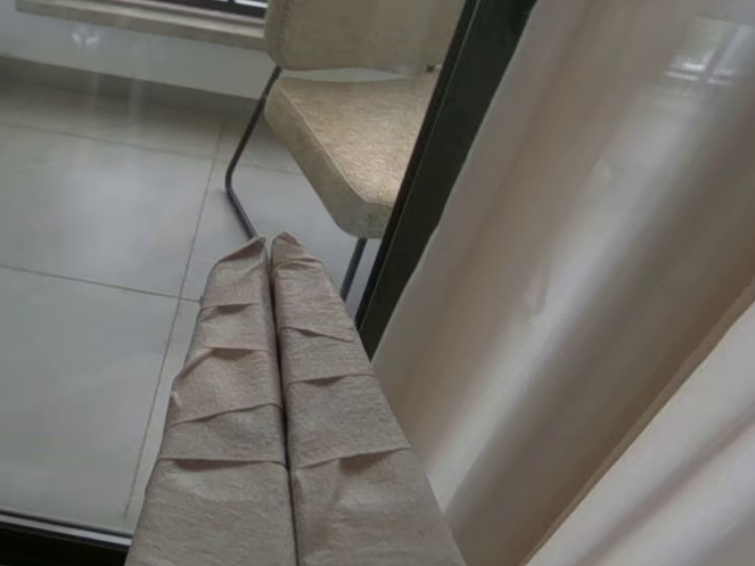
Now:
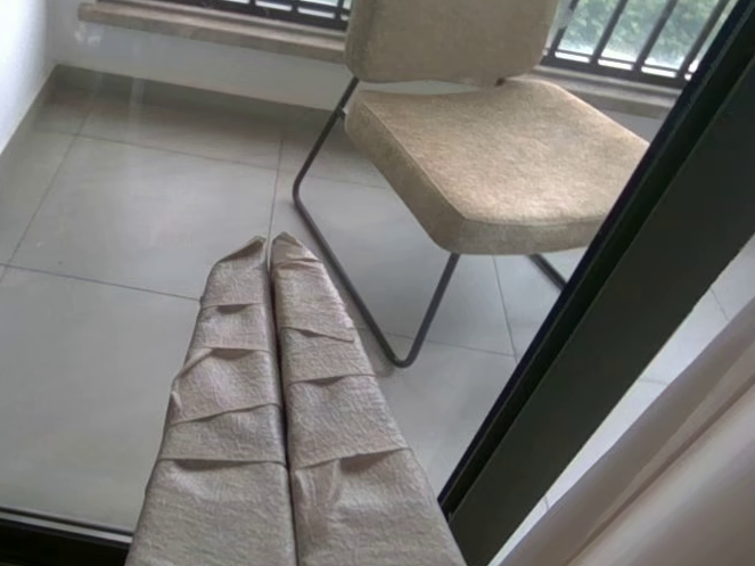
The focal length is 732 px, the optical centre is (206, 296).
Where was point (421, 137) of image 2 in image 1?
[333, 122]
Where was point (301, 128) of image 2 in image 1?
[238, 120]
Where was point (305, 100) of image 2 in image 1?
[242, 92]
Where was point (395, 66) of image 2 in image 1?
[313, 54]
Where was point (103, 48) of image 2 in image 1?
[41, 39]
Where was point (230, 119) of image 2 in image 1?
[169, 110]
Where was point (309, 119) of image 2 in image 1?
[246, 110]
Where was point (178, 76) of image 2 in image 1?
[115, 68]
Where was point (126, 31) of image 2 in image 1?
[64, 22]
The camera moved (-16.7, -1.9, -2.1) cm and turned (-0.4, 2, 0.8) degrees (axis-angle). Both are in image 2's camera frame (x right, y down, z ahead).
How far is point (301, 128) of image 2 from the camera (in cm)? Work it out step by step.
Match in image 1: (238, 120)
Lens distortion: small
With the camera's turn undone = (238, 120) rotated by (0.4, -2, -0.8) degrees = (210, 114)
Shift in x = 210 − 301 = -91 px
Pixels from centre = 210 − 206 = 4 px
Depth = (focal length × move right − pixels from centre × move ahead) / shift = (732 × (-16.7) − 4 × (-2.1)) / (-91) = (-12224.4 − (-8.4)) / (-91) = -12216 / (-91) = 134.2 cm
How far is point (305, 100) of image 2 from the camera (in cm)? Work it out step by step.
Match in image 1: (242, 92)
Lens distortion: small
With the camera's turn undone = (242, 92) rotated by (0.4, -2, -0.8) degrees = (214, 86)
Shift in x = 214 − 305 = -91 px
Pixels from centre = 214 − 206 = 8 px
Depth = (focal length × move right − pixels from centre × move ahead) / shift = (732 × (-16.7) − 8 × (-2.1)) / (-91) = (-12224.4 − (-16.8)) / (-91) = -12207.6 / (-91) = 134.1 cm
